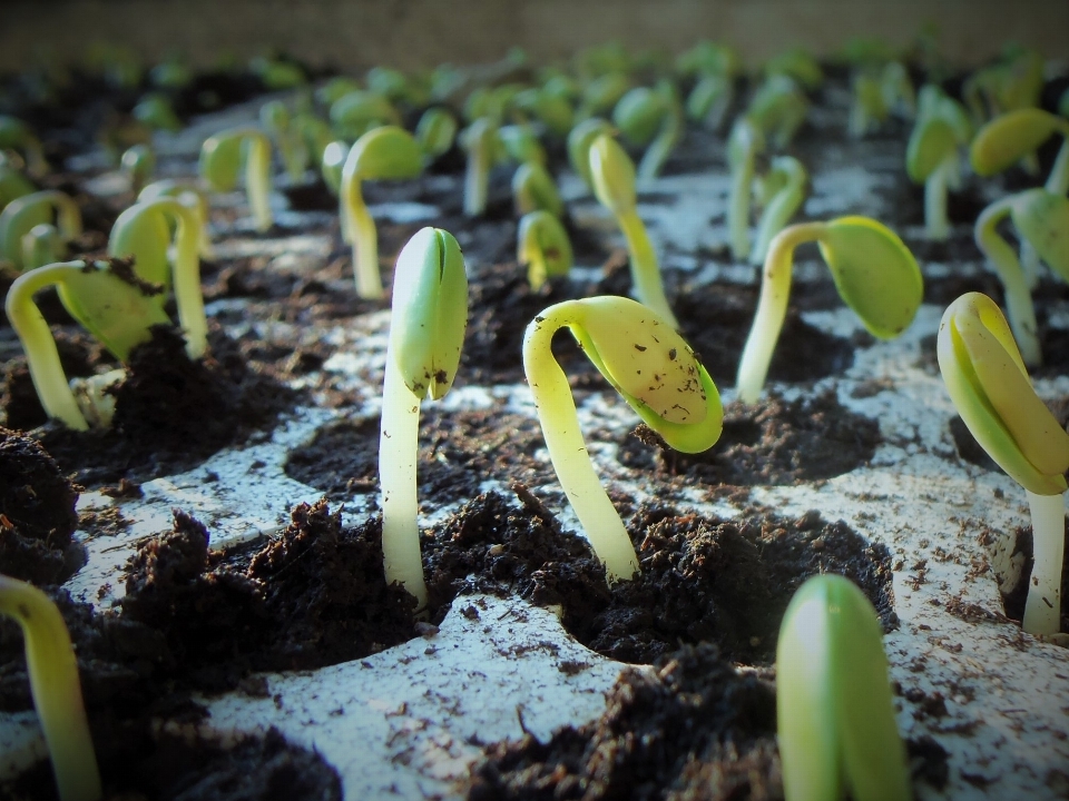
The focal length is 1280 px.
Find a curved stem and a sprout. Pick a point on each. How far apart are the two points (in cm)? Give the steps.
Curved stem: pixel (575, 446), depth ≈ 15.3 cm
Sprout: pixel (412, 382), depth ≈ 13.2 cm
Offset across the image ≈ 1.9 cm
Depth offset = 15.3 - 13.2 = 2.1 cm
Distance = √(offset across the image² + depth offset²) = √(1.9² + 2.1²) = 2.8 cm
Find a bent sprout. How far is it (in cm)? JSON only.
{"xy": [639, 385], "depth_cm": 14.0}
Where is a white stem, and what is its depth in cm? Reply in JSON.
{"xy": [401, 483], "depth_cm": 15.4}
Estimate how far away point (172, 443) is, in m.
0.198
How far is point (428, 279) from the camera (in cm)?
13.5
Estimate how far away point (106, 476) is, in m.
0.189
